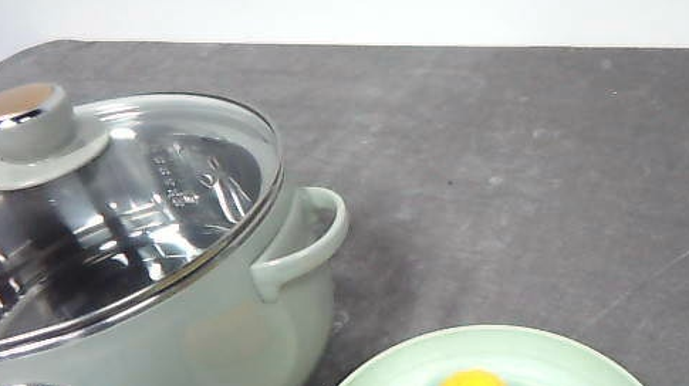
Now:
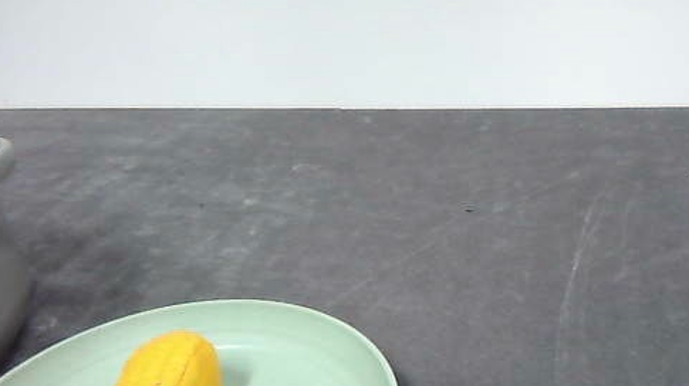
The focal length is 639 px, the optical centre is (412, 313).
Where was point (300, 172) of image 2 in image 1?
[542, 141]
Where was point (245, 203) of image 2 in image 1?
[491, 182]
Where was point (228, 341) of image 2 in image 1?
[505, 365]
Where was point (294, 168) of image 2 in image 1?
[535, 135]
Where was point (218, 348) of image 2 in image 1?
[496, 369]
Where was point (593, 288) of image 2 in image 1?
out of view
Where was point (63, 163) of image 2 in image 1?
[315, 122]
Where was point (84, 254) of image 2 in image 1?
[356, 239]
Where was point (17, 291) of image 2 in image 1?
[331, 306]
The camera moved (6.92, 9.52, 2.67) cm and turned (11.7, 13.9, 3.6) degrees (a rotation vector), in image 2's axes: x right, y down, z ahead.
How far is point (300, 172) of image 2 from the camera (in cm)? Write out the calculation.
In image 1: (542, 141)
Lens distortion: small
Corrected for the turn = (542, 141) rotated by (-11.7, -13.9, -3.6) degrees = (377, 275)
Shift in y = 275 - 172 = 103 px
Pixels from centre = 275 - 313 = -38 px
Depth = (focal length · move down - pixels from centre · move ahead) / shift = (639 · 9.52 - (-38) · 2.67) / 103 = (6083.28 - (-101.46)) / 103 = 6184.74 / 103 = 60.0 cm
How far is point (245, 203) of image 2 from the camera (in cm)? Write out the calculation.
In image 1: (491, 182)
Lens distortion: small
Corrected for the turn = (491, 182) rotated by (-11.7, -13.9, -3.6) degrees = (331, 315)
Shift in y = 315 - 203 = 112 px
Pixels from centre = 315 - 313 = 2 px
Depth = (focal length · move down - pixels from centre · move ahead) / shift = (639 · 9.52 - 2 · 2.67) / 112 = (6083.28 - 5.34) / 112 = 6077.94 / 112 = 54.3 cm
